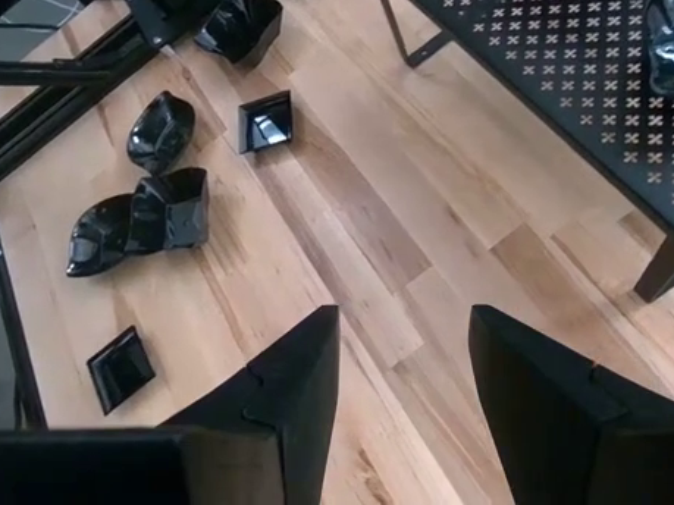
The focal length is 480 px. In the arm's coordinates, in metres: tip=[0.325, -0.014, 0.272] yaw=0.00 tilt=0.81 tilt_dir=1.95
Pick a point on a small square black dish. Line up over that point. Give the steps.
Small square black dish: at (119, 366)
Going straight down, the gripper lands at: (517, 396)
Offset right in the picture ≈ -0.365 m
Offset up in the picture ≈ 0.033 m
Picture right, in the arm's axes = (cos(yaw), sin(yaw)) = (cos(0.00), sin(0.00)) = (1.000, 0.000)
Picture up, in the arm's axes = (-sin(yaw), cos(yaw)) = (0.000, 1.000)
Move = offset right * picture right + offset up * picture up = -0.365 * (1.000, 0.000) + 0.033 * (0.000, 1.000) = (-0.365, 0.033) m
Target = tip + move = (0.325, -0.014) + (-0.365, 0.033) = (-0.040, 0.019) m
Length of the move = sqrt((-0.365)^2 + 0.033^2) = 0.366 m
Lined up already (within 0.02 m)? 0.366 >= 0.02, so no
